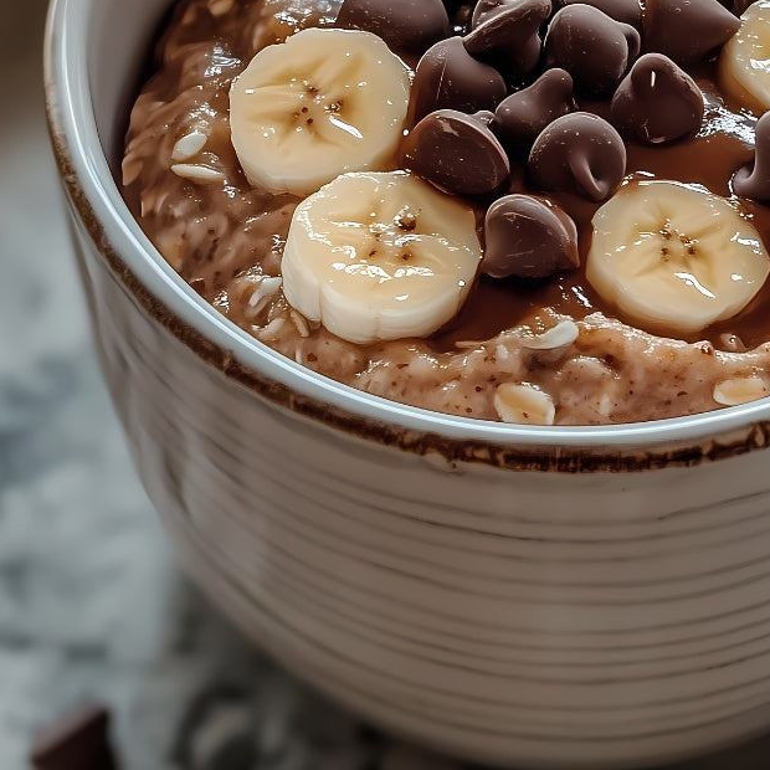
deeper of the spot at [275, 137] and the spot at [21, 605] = the spot at [21, 605]
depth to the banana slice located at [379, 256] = 34.5 cm
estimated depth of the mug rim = 31.0 cm
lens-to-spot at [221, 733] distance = 40.0 cm
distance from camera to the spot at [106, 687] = 40.6 cm
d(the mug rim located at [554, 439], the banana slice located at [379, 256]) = 4.3 cm
